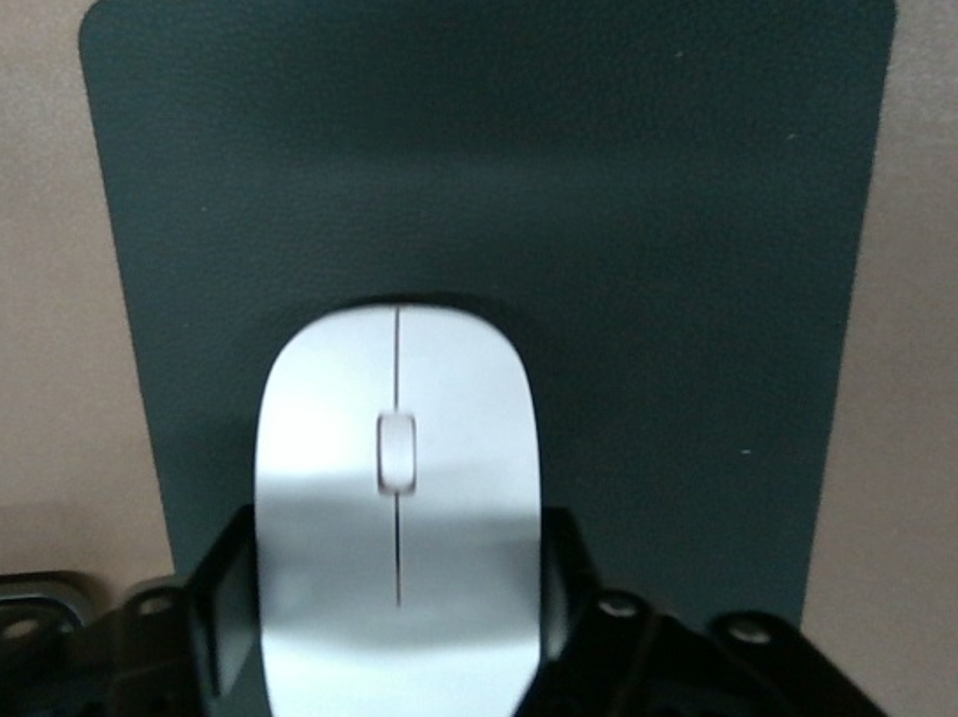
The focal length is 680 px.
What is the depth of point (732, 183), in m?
0.146
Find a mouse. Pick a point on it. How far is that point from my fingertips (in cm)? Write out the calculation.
Where the fingertips would meet: pixel (403, 560), depth ≈ 16.4 cm
Mouse: pixel (399, 501), depth ≈ 13.7 cm
Ahead = object depth - fingertip depth = 13.7 - 16.4 = -2.7 cm
Right of the fingertips ≈ 0.1 cm
Down from the fingertips ≈ -2.2 cm
Total distance = √(ahead² + right² + down²) = √((-2.7)² + 0.1² + (-2.2)²) = 3.5 cm
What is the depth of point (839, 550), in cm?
17.5
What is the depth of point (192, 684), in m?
0.087
